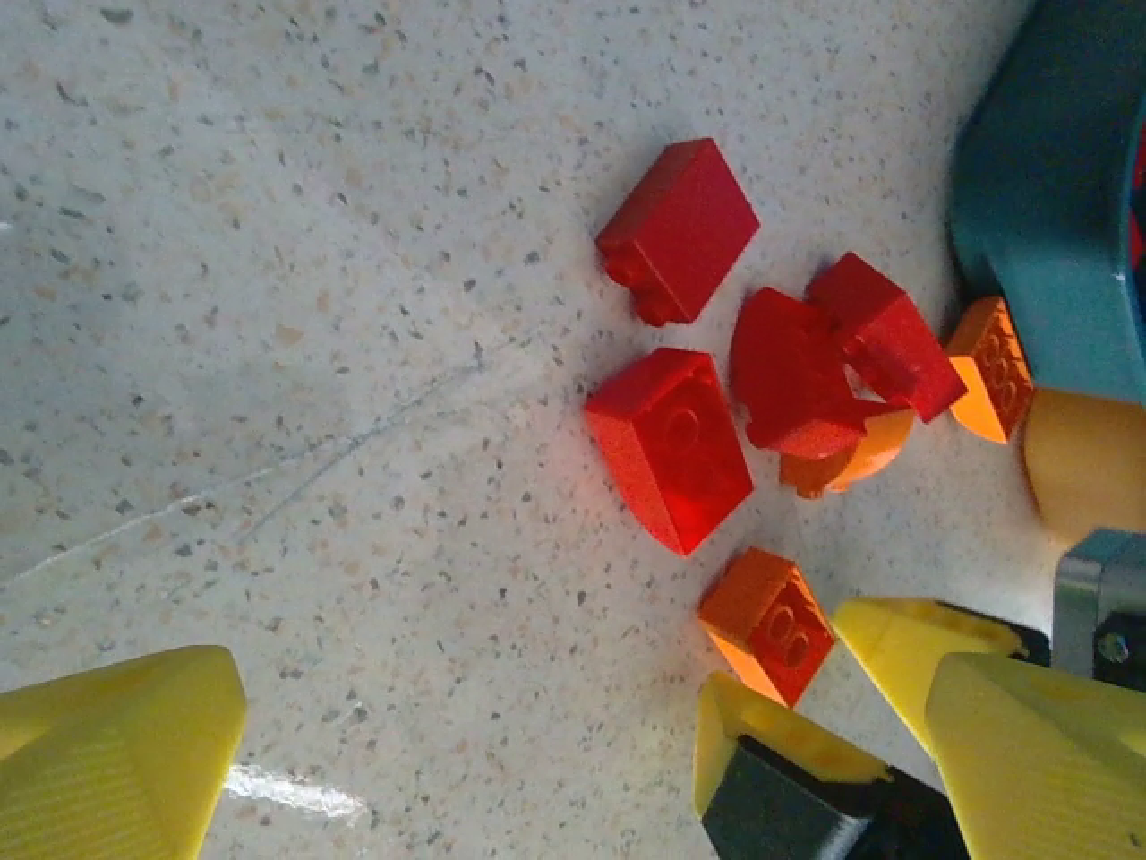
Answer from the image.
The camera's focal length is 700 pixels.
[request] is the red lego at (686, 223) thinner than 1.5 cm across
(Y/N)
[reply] N
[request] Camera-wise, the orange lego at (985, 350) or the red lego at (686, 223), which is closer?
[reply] the red lego
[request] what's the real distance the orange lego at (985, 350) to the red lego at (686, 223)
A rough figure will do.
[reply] around 7 in
